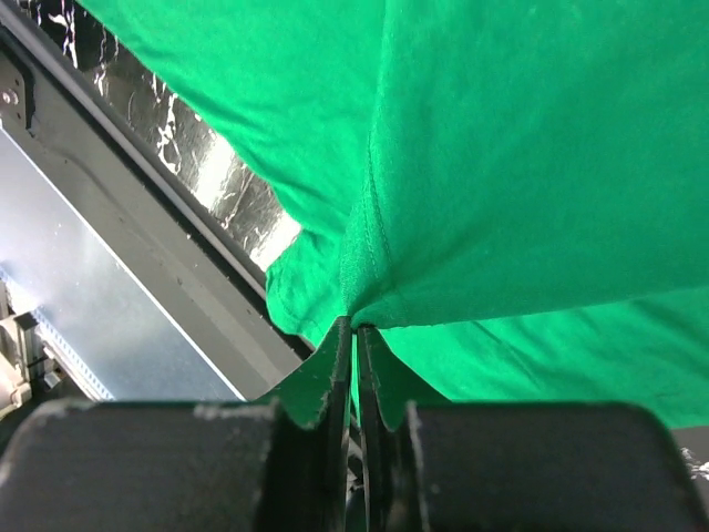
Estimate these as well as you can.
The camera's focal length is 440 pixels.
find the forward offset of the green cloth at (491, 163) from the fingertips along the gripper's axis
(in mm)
84mm

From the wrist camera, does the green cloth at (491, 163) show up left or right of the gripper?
Right

